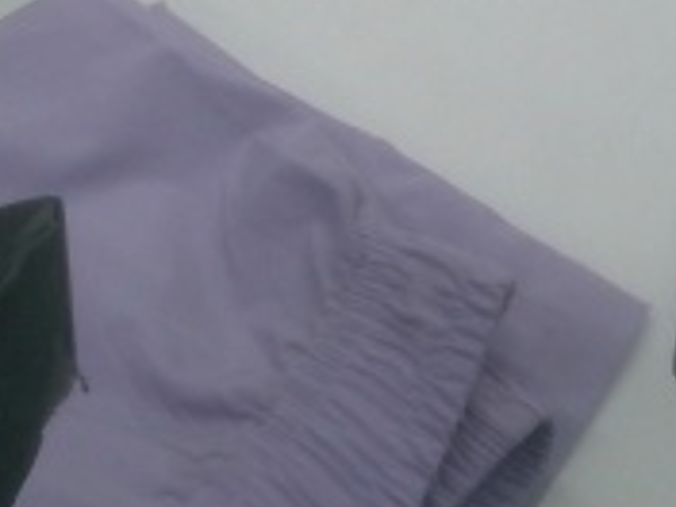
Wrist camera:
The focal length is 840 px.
Work out how far pixel (662,228) is from the camera's viewpoint. [millimeters] Just the number.

243

Tell me which of pixel (347,17) and pixel (74,247) sits nearer to the lens.

pixel (74,247)

Has pixel (182,213) got more than 310mm of space between it and the camera? Reply YES or NO.

NO

How far back from the lens is pixel (178,305) (millimeters)? Just the number.

207

How far back from the lens is pixel (259,293) (millimeters)? Just the number.

211

Along the viewing direction, how far away is pixel (397,297) (millimeters)? Just the number.

193

